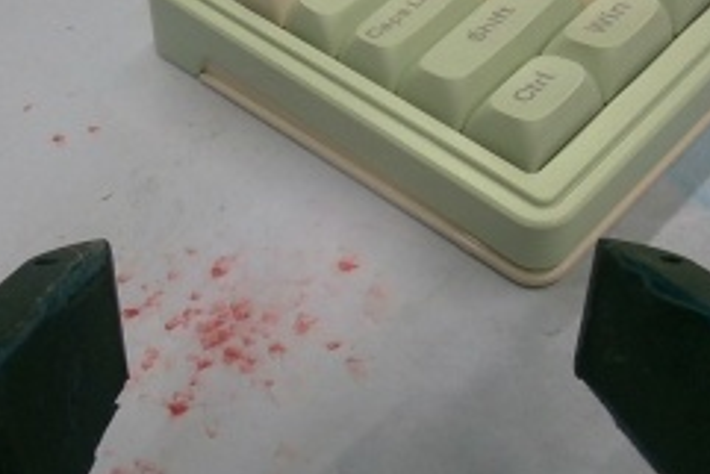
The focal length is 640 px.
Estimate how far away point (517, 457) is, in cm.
12.0
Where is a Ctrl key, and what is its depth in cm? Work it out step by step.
Position in the image: (537, 110)
Edge pixels: (497, 151), (580, 68)
Size in the image = √((580 - 497)² + (151 - 68)²) = 117 px
Real size ≈ 2.2 cm
Distance = focal length × real size / size in the image = 640 × 2.2 / 117 = 12.0 cm
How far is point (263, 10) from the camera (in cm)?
15.8
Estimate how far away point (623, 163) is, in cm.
12.3
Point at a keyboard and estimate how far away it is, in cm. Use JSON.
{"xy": [502, 92], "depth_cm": 12.6}
